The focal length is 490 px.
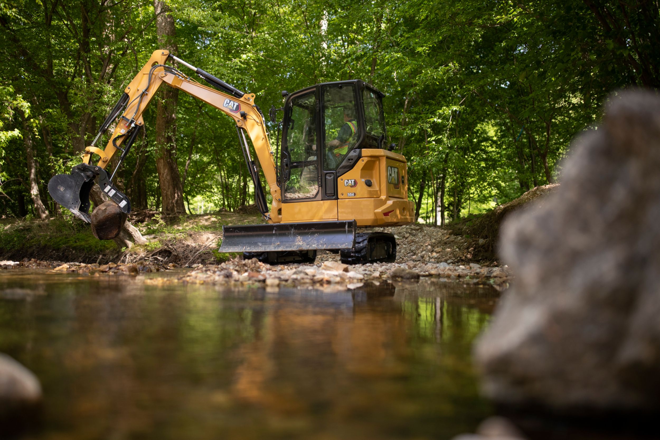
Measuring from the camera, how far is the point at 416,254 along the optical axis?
11.8m

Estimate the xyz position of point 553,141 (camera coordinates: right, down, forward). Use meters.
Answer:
(7.46, -2.63, 16.39)

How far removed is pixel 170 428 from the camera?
4.53 ft

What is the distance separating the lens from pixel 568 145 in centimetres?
1341

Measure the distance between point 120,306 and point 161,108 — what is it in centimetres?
1204

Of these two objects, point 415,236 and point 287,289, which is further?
point 415,236

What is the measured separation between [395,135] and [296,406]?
42.5 feet

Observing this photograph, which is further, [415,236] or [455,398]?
[415,236]

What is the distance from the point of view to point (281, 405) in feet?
5.17

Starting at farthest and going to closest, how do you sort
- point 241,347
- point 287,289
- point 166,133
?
point 166,133
point 287,289
point 241,347

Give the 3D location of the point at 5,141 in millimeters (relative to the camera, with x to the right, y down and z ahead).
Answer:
(-7194, -1744, 10875)

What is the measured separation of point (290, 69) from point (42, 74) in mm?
7145

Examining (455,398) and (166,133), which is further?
(166,133)

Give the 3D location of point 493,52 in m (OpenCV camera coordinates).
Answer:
(4.95, -5.06, 14.84)

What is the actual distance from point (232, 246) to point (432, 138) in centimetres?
656

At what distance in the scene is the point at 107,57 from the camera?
13445 millimetres

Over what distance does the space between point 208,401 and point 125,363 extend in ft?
2.15

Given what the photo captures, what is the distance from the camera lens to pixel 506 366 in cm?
151

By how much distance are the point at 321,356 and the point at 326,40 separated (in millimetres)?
15014

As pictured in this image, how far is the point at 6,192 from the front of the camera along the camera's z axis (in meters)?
20.5

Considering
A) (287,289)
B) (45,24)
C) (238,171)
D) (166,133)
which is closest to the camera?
(287,289)

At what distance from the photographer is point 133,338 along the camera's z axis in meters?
2.56

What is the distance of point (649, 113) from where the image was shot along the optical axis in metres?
1.53
